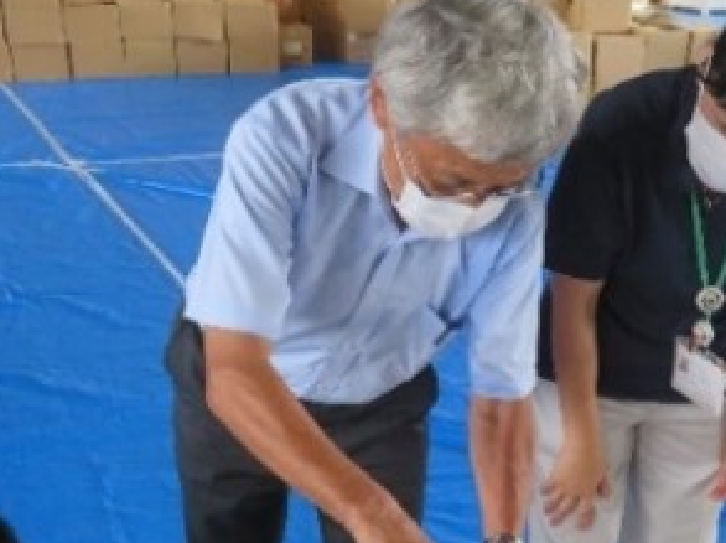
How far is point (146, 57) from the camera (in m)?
6.816
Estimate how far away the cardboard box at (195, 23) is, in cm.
687.5
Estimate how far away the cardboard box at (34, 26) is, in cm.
636.7
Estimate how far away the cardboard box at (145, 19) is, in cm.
672.3
